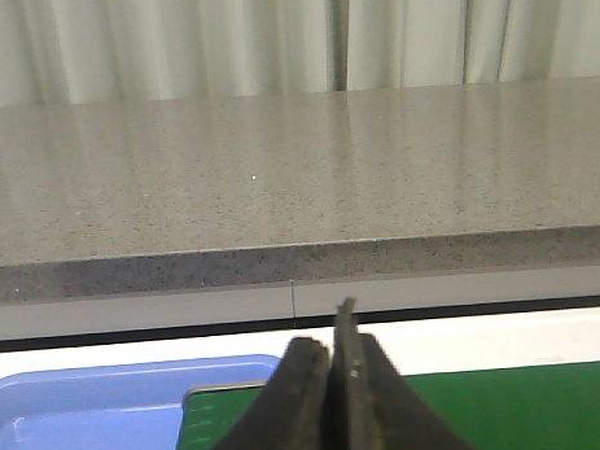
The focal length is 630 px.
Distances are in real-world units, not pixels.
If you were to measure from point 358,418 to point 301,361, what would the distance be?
0.02 meters

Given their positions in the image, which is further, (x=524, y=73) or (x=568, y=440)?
(x=524, y=73)

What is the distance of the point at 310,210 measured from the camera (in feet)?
2.22

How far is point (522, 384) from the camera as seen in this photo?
43.3cm

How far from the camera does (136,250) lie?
0.60 meters

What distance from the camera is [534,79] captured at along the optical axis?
1210 millimetres

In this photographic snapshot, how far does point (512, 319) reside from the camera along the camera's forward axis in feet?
2.08

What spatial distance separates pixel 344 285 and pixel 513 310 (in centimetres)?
18.2

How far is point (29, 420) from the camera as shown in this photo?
0.54 meters

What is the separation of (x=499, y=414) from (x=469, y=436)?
0.099ft

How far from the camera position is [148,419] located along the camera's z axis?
529 millimetres

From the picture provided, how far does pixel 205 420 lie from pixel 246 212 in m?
0.29

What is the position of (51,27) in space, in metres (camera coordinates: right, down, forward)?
(-0.432, -0.343, 1.140)

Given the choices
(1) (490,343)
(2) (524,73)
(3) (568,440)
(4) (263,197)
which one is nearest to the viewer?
(3) (568,440)

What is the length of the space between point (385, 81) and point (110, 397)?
0.87m

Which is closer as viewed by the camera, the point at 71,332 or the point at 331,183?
the point at 71,332

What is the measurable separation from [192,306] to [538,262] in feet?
1.13

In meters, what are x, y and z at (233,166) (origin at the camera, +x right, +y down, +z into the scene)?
(-0.085, -0.075, 0.821)

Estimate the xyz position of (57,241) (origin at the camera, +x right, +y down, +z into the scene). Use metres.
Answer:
(-0.235, 0.016, 0.633)

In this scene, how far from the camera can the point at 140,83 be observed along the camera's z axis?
3.910ft

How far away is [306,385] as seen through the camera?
0.318 feet

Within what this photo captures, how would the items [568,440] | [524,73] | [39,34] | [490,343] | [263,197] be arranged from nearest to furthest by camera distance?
[568,440], [490,343], [263,197], [39,34], [524,73]

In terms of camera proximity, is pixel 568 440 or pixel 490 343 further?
pixel 490 343
